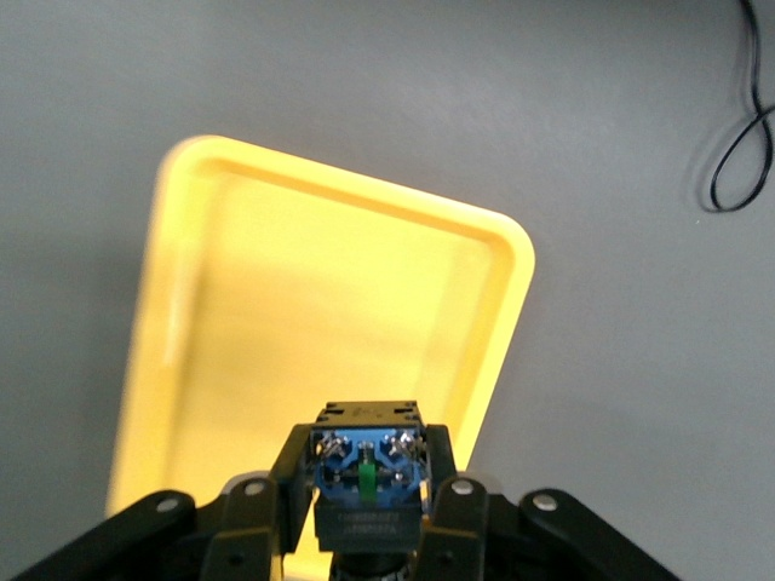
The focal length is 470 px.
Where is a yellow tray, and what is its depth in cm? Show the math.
Location: (305, 285)
Edges: (136, 319), (494, 382)
Apparent size = √((494 − 136)² + (382 − 319)²) = 364 px
Physical size ≈ 26.7 cm
Distance from the camera = focal length × physical size ÷ apparent size = 470 × 26.7 ÷ 364 = 34.5 cm
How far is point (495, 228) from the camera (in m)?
0.333
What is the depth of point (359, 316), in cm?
36.8
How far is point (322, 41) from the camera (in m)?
0.325
